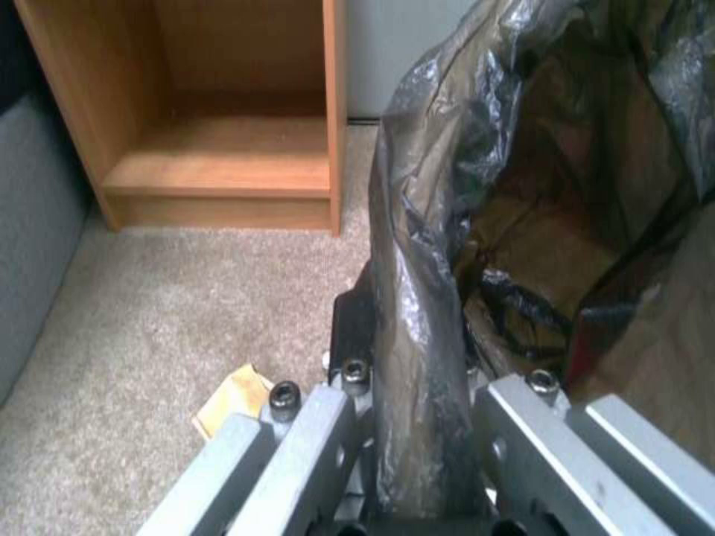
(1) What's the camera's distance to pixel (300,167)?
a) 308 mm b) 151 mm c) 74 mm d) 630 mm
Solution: d) 630 mm
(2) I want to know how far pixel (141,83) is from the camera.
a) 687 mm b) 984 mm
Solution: a) 687 mm
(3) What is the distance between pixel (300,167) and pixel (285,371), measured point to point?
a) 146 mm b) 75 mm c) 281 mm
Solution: c) 281 mm
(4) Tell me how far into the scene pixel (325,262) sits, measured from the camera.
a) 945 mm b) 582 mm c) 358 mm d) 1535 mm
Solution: b) 582 mm
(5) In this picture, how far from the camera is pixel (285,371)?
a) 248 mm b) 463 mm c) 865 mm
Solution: b) 463 mm
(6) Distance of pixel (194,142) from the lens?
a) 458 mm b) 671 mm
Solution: b) 671 mm
